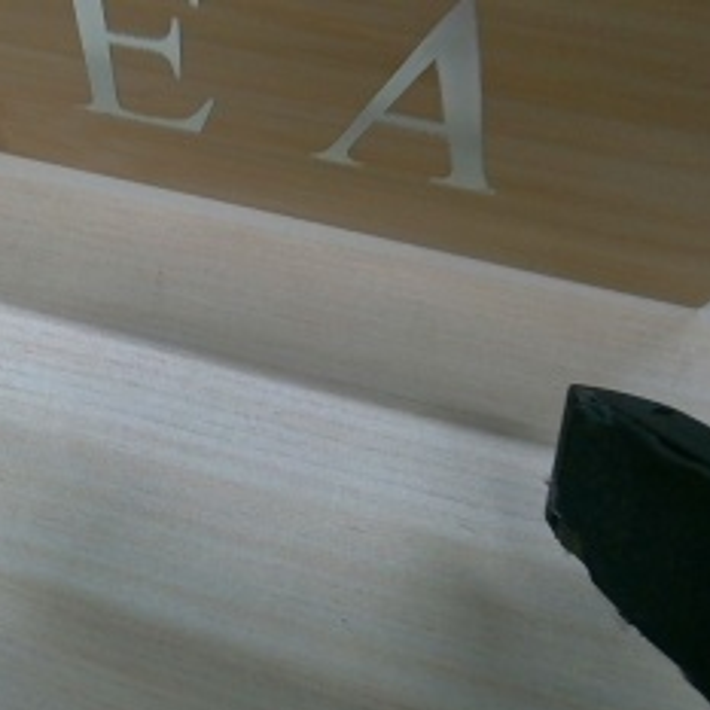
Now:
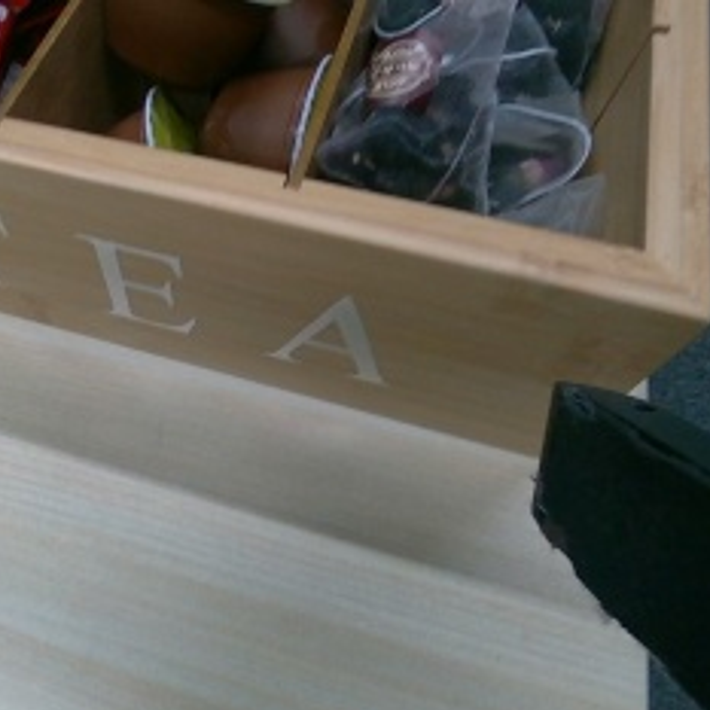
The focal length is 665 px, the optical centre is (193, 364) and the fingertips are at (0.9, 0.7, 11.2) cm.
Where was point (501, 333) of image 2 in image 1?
out of view
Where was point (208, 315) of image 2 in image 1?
[233, 88]
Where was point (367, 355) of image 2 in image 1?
[473, 131]
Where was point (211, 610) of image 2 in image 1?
[243, 518]
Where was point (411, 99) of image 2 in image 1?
out of view
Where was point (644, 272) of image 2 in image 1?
out of view
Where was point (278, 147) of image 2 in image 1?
out of view
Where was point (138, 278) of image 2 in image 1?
[131, 24]
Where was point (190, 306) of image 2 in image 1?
[207, 73]
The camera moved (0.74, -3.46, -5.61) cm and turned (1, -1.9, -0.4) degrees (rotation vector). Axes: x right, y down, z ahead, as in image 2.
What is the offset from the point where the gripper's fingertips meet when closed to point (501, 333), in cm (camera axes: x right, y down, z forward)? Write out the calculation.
Match in image 1: out of view, so can't triangulate
Estimated depth ≈ 14.2 cm
Right of the camera = (x − centre x) × depth / focal length = (501 − 193) × 14.2 / 665 = 6.6 cm
Down from the camera = (y − centre y) × depth / focal length = (333 − 364) × 14.2 / 665 = -0.7 cm
Offset = (right, down, depth) − fingertips = (6.6, -0.7, 14.2) − (0.9, 0.7, 11.2) = (5.7, -1.4, 3.0) cm
Would the fingertips close on that exact spot? no
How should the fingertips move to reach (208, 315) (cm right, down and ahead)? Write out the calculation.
Match in image 1: (233, 88)
Lens distortion: small
Corrected for the turn = (233, 88) rotated by (-1, 1.9, 0.4) degrees = (257, 101)
Shift in y = 101 − 315 = -214 px
Pixels from centre = 101 − 364 = -263 px
Depth = (focal length × move down − pixels from centre × move ahead) / shift = (665 × (-3.46) − (-263) × (-5.61)) / (-214) = (-2300.9 − 1475.43) / (-214) = -3776.33 / (-214) = 17.6 cm
Right of the camera = (x − centre x) × depth / focal length = (208 − 193) × 17.6 / 665 = 0.4 cm
Down from the camera = (y − centre y) × depth / focal length = (315 − 364) × 17.6 / 665 = -1.3 cm
Offset = (right, down, depth) − fingertips = (0.4, -1.3, 17.6) − (0.9, 0.7, 11.2) = (-0.5, -2.0, 6.4) cm
Would the fingertips close on that exact spot? no
